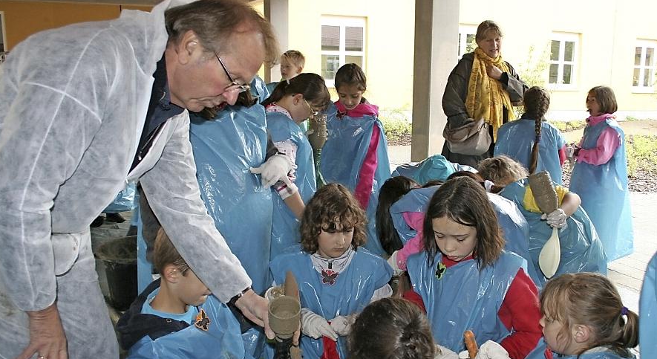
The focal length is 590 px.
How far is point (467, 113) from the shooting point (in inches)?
165

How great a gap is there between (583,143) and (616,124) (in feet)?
0.89

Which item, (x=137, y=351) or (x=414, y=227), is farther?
(x=414, y=227)

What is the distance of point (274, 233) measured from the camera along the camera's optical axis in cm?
321

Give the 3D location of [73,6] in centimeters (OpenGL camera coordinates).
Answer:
(-554, 375, -1280)

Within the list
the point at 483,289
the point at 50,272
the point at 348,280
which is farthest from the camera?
the point at 348,280

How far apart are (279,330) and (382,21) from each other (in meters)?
12.1

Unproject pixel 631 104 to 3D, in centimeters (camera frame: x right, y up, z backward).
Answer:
(647, 160, -1263)

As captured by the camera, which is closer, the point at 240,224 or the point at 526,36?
the point at 240,224

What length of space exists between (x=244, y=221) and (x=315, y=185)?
0.76 m

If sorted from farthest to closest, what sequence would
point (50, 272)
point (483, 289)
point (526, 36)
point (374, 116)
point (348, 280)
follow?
point (526, 36)
point (374, 116)
point (348, 280)
point (483, 289)
point (50, 272)

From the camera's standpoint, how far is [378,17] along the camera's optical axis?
508 inches

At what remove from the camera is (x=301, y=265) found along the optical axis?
252 centimetres

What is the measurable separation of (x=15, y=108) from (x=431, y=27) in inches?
158

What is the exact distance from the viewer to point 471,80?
4165mm

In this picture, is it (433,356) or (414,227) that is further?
(414,227)

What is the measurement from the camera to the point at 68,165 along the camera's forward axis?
121 cm

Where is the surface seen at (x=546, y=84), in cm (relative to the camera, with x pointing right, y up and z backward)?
(432, 189, -1175)

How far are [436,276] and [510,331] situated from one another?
32cm

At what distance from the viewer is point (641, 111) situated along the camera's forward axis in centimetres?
1264

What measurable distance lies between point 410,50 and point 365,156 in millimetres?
9610

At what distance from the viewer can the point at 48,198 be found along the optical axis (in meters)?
1.21

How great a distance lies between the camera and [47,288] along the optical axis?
1.27 metres
